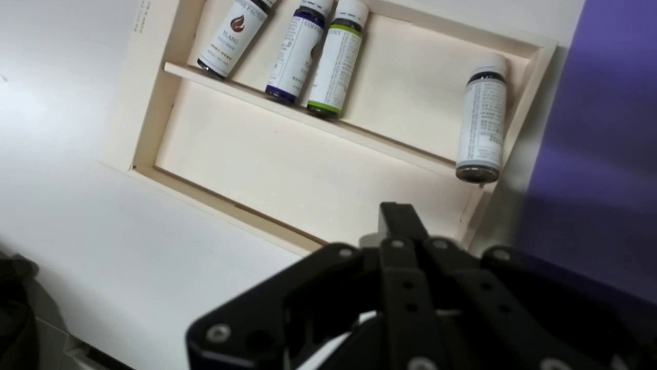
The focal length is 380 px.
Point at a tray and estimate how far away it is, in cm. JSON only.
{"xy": [227, 165], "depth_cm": 29.6}
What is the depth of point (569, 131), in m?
0.238
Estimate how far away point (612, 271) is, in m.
0.234
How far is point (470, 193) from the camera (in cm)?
25.0
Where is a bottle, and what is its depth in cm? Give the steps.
Pixel: (483, 119)
Opposite edges: (462, 116), (504, 121)
Apparent span = √((504 − 462)² + (121 − 116)²) = 42 px
Actual span ≈ 2.3 cm
Depth = focal length × actual span ÷ apparent span = 380 × 2.3 ÷ 42 = 20.8 cm
